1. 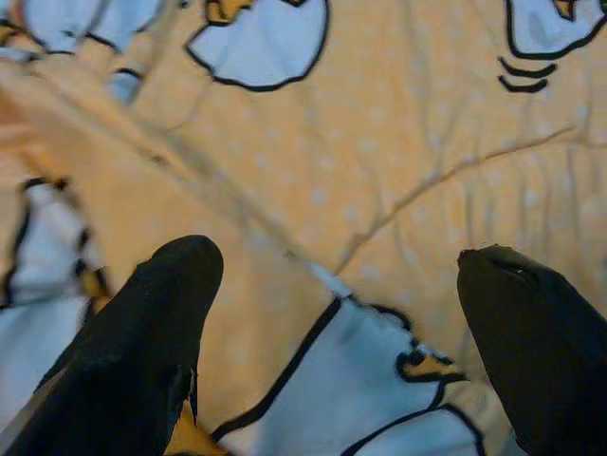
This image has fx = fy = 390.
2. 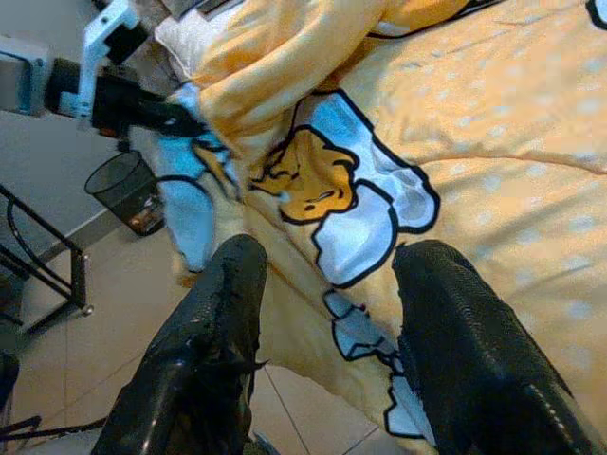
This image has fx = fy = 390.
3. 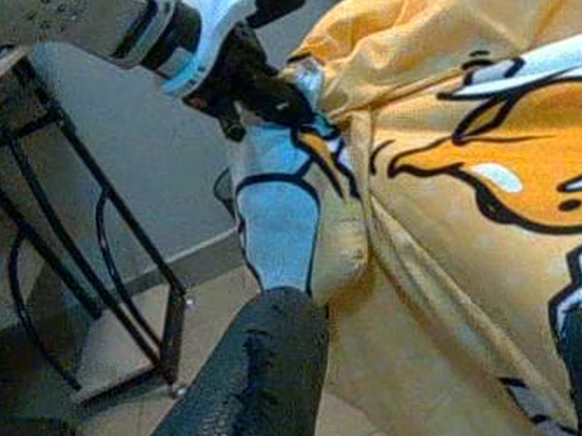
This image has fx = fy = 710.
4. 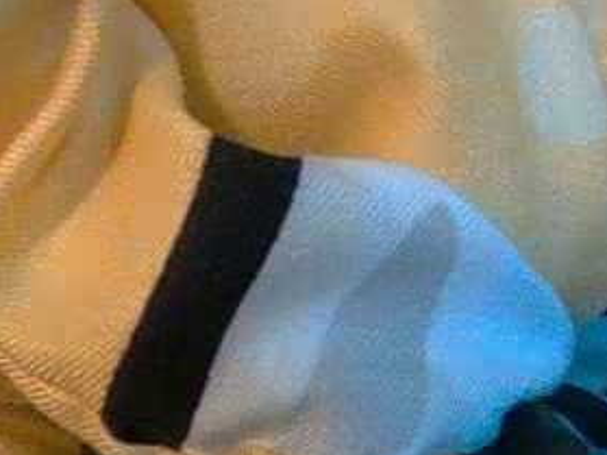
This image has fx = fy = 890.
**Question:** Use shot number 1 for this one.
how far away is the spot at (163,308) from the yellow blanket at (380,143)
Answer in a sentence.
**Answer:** That's roughly 213 mm.

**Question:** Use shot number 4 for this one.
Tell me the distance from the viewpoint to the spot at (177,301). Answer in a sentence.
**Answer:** Its depth is about 60 mm.

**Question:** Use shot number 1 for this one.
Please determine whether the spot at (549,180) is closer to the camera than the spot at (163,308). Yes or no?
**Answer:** no

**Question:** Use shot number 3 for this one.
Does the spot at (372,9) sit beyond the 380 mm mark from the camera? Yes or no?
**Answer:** yes

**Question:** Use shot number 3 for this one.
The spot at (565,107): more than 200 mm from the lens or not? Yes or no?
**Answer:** yes

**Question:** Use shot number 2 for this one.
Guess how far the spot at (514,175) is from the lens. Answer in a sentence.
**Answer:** It's about 244 mm away.

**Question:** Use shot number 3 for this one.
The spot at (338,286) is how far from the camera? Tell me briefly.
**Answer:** Looks like 472 mm.

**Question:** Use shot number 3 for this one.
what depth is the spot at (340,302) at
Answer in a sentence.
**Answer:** That's 497 mm.

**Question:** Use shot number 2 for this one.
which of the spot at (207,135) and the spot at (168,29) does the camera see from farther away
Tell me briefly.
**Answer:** The spot at (168,29), by depth.

